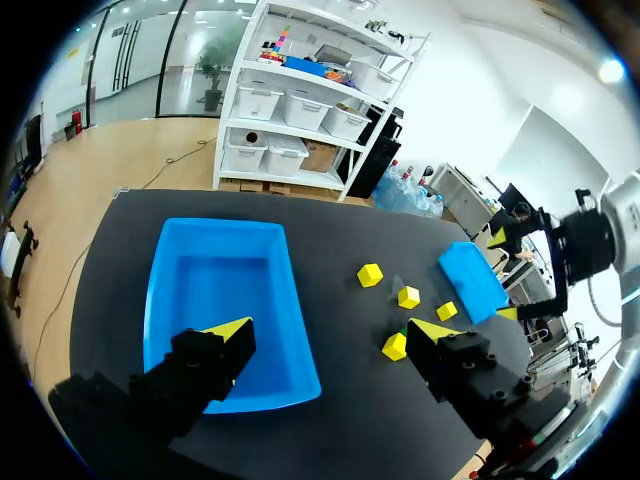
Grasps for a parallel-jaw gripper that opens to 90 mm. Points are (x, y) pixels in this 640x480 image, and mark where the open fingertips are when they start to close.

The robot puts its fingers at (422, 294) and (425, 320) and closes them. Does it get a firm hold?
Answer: No

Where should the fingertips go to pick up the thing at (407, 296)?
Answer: [[394, 297], [417, 306]]

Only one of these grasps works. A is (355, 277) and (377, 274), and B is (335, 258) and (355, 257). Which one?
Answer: A

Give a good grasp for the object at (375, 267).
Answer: [[357, 269], [378, 286]]

